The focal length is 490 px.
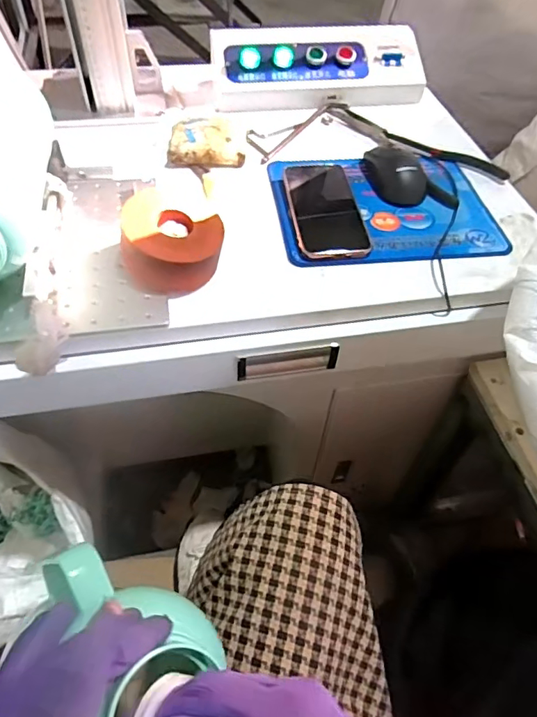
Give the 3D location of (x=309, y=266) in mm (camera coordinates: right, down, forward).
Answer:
(44, -99, 525)

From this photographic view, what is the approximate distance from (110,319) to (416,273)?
12.40 inches

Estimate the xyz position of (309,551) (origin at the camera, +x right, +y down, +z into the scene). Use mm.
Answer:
(34, 160, 407)

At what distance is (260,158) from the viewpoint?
64.5 cm

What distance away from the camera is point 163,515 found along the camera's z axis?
1054mm

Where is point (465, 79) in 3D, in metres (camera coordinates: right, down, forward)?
(0.430, -0.610, 1.075)

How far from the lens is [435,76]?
1.106 m

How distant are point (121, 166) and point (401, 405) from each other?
475mm

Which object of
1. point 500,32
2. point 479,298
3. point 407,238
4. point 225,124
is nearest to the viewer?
point 479,298

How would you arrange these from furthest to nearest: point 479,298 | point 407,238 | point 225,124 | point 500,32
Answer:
point 500,32, point 225,124, point 407,238, point 479,298

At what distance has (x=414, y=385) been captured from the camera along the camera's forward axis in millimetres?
611

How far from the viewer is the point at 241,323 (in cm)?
49.3

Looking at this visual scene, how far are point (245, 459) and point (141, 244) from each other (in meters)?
0.725

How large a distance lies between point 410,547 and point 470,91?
967 millimetres

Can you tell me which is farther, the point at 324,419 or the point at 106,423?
the point at 106,423

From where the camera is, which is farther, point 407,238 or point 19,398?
point 407,238

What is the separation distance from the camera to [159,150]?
0.660 m

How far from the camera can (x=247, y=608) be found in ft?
1.284

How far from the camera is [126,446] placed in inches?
40.73

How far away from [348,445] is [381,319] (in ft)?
0.910

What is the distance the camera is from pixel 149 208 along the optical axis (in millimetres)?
474

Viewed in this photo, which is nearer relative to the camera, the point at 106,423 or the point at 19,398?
the point at 19,398

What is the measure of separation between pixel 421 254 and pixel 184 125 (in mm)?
359
